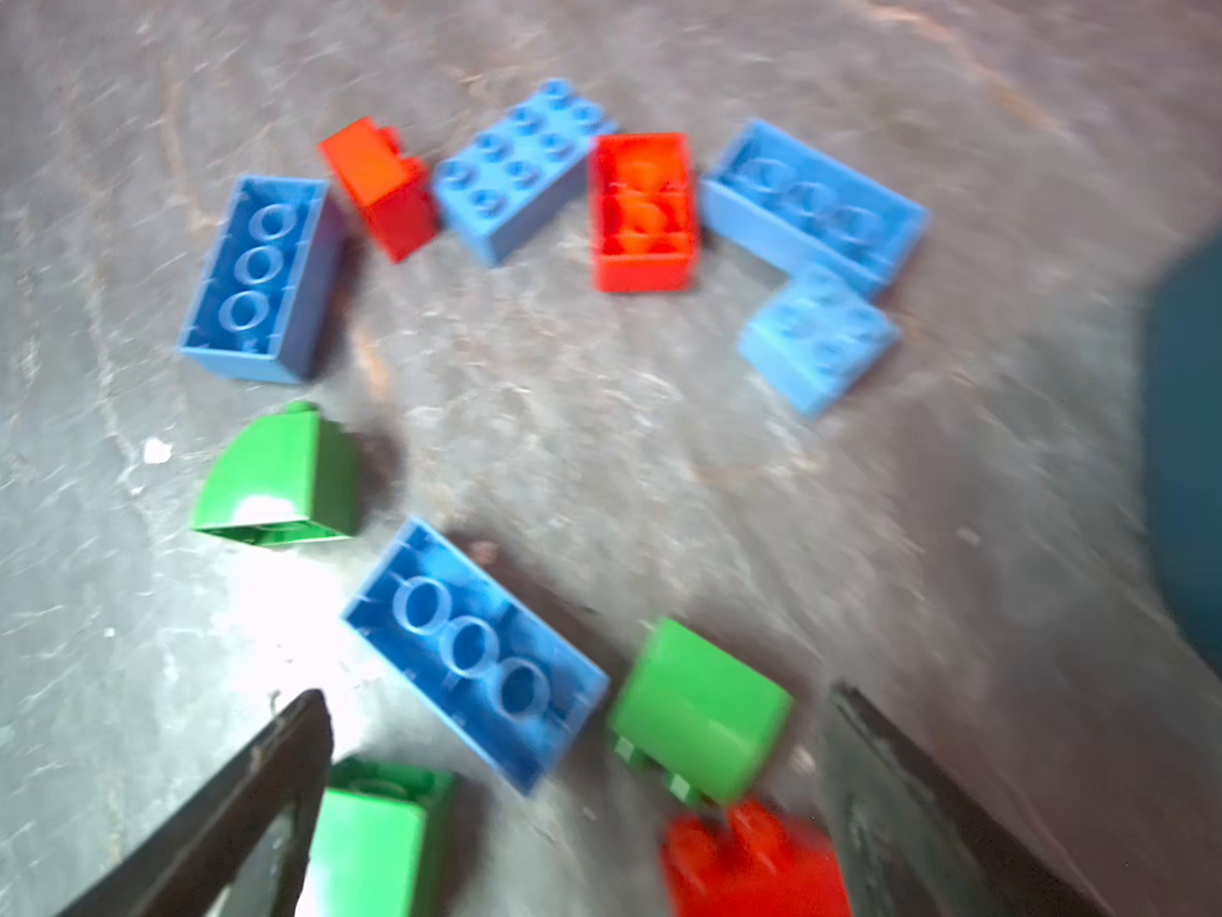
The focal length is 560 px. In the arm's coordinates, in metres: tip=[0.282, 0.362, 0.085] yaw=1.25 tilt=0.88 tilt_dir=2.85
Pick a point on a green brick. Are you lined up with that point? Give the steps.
Green brick: at (697, 710)
Where the gripper would land if lowered vertically: (566, 705)
Error right in the picture ≈ 0.031 m
Error up in the picture ≈ 0.000 m
Picture right, in the arm's axes = (cos(yaw), sin(yaw)) = (cos(1.25), sin(1.25)) = (0.315, 0.949)
Picture up, in the arm's axes = (-sin(yaw), cos(yaw)) = (-0.949, 0.315)
Move = error right × picture right + error up × picture up = 0.031 × (0.315, 0.949) + 0.000 × (-0.949, 0.315) = (0.010, 0.029) m
Target = tip + move = (0.282, 0.362) + (0.010, 0.029) = (0.292, 0.391) m
Distance to move = √(0.010² + 0.029²) = 0.031 m
Lined up (within 0.02 m)? 0.031 ≥ 0.02, so no
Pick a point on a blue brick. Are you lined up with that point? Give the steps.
Blue brick: at (476, 654)
Where the gripper would land if lowered vertically: (566, 705)
Error right in the picture ≈ -0.024 m
Error up in the picture ≈ 0.011 m
Picture right, in the arm's axes = (cos(yaw), sin(yaw)) = (cos(1.25), sin(1.25)) = (0.315, 0.949)
Picture up, in the arm's axes = (-sin(yaw), cos(yaw)) = (-0.949, 0.315)
Move = error right × picture right + error up × picture up = -0.024 × (0.315, 0.949) + 0.011 × (-0.949, 0.315) = (-0.018, -0.019) m
Target = tip + move = (0.282, 0.362) + (-0.018, -0.019) = (0.264, 0.343) m
Distance to move = √((-0.018)² + (-0.019)²) = 0.026 m
Lined up (within 0.02 m)? 0.026 ≥ 0.02, so no
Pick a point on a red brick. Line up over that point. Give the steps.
Red brick: at (752, 862)
Where the gripper would land if lowered vertically: (566, 705)
Error right in the picture ≈ 0.041 m
Error up in the picture ≈ -0.028 m
Picture right, in the arm's axes = (cos(yaw), sin(yaw)) = (cos(1.25), sin(1.25)) = (0.315, 0.949)
Picture up, in the arm's axes = (-sin(yaw), cos(yaw)) = (-0.949, 0.315)
Move = error right × picture right + error up × picture up = 0.041 × (0.315, 0.949) + (-0.028) × (-0.949, 0.315) = (0.039, 0.030) m
Target = tip + move = (0.282, 0.362) + (0.039, 0.030) = (0.321, 0.392) m
Distance to move = √(0.039² + 0.030²) = 0.049 m
Already lined up (within 0.02 m)? 0.049 ≥ 0.02, so no
